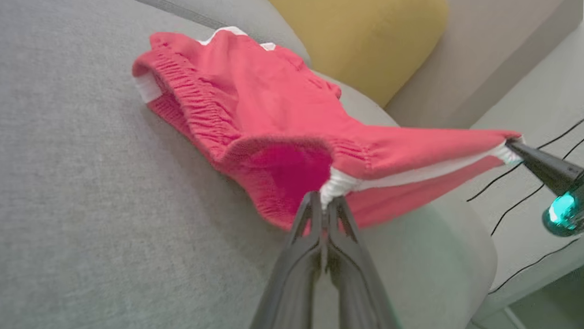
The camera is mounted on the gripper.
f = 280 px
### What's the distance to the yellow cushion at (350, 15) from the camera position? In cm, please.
The depth is 74.0 cm.

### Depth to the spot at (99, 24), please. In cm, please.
About 24.6 cm from the camera.

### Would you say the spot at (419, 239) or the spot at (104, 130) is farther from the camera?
I think the spot at (419, 239).

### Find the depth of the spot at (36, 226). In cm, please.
Roughly 12.1 cm.

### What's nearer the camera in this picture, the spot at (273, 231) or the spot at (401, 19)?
The spot at (273, 231) is nearer the lens.

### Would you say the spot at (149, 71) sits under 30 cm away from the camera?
Yes.

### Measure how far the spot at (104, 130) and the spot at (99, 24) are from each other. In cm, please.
13.2 cm or so.

